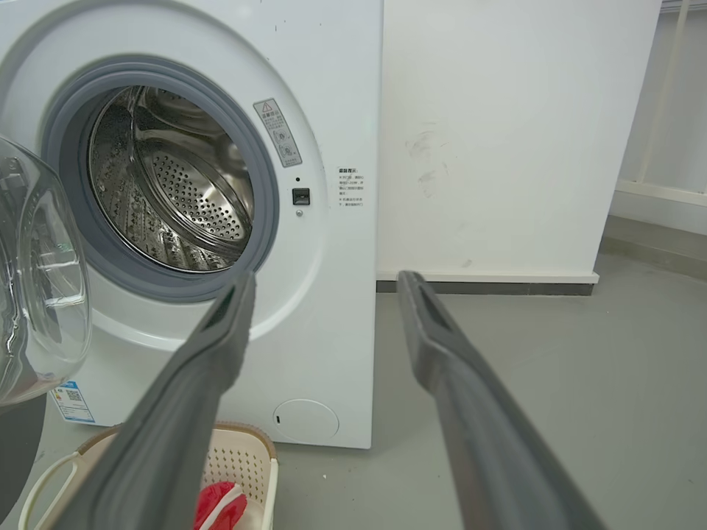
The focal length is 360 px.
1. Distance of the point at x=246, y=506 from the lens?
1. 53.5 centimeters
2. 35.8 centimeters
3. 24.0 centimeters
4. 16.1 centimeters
1. 53.5 centimeters
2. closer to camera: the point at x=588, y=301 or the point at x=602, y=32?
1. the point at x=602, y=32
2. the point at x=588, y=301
1. the point at x=602, y=32
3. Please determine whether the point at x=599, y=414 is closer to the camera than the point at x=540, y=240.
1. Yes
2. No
1. Yes
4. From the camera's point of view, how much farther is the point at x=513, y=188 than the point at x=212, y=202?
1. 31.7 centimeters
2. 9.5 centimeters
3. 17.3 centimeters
3. 17.3 centimeters
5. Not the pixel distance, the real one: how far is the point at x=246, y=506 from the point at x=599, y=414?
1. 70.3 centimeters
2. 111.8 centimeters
1. 70.3 centimeters
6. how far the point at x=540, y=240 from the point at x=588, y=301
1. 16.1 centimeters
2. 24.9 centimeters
2. 24.9 centimeters
